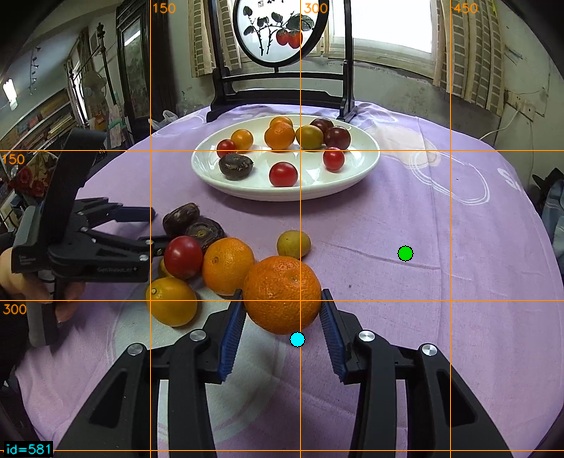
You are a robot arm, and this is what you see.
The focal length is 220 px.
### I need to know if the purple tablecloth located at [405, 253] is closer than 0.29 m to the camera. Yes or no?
yes

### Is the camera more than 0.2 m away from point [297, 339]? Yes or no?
no

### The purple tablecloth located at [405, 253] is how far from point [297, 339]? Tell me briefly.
About 0.123 m apart.

